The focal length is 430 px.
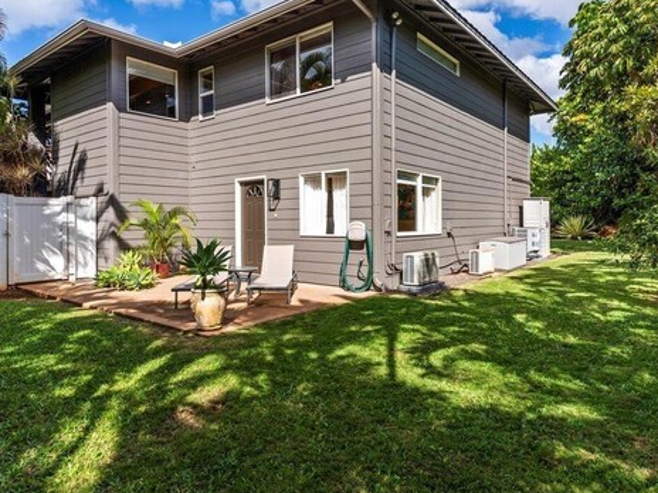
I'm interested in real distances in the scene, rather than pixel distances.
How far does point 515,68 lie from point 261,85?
6.61 meters

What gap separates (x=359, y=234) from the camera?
7.65m

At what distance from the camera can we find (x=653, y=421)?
2908 millimetres

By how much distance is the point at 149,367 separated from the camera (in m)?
4.06

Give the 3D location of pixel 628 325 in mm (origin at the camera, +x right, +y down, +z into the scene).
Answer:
(3675, 959, 5206)

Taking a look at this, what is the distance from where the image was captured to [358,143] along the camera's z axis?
301 inches

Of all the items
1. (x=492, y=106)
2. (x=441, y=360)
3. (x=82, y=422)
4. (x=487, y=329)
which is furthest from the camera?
(x=492, y=106)

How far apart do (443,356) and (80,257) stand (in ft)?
27.7

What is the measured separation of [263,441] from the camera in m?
2.80

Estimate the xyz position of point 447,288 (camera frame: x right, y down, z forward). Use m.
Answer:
(2.20, 0.77, 7.99)

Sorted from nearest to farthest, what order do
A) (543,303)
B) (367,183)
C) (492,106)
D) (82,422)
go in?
(82,422)
(543,303)
(367,183)
(492,106)

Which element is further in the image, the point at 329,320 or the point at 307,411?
the point at 329,320

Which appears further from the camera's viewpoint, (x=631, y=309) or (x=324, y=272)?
(x=324, y=272)

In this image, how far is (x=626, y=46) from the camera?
12319 mm

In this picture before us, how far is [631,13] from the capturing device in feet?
39.6

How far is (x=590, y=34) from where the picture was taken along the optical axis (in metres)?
14.6

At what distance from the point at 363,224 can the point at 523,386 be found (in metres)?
4.52

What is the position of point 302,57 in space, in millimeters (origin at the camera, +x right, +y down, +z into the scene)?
(-514, -3776, 8509)

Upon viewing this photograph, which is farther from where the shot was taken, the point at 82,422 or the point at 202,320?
the point at 202,320

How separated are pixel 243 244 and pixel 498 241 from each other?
6.10 m

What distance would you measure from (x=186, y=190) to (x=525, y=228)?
9489 mm

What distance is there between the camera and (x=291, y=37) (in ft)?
27.8

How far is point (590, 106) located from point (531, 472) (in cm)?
2102
